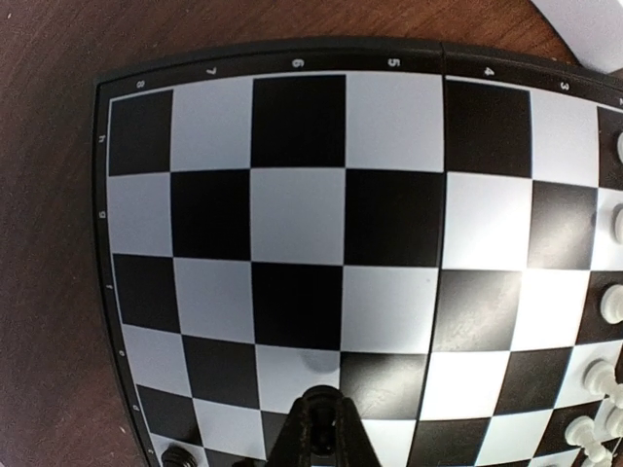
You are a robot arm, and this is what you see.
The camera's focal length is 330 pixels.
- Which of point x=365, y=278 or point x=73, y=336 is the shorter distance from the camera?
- Point x=365, y=278 is nearer.
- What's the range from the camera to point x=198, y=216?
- I'd estimate 111 mm.
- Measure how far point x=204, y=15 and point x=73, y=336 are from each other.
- Just about 186 mm.
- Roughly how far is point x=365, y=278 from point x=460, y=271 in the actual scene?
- About 33 mm, straight-line.
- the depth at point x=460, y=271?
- Depth: 103 mm.
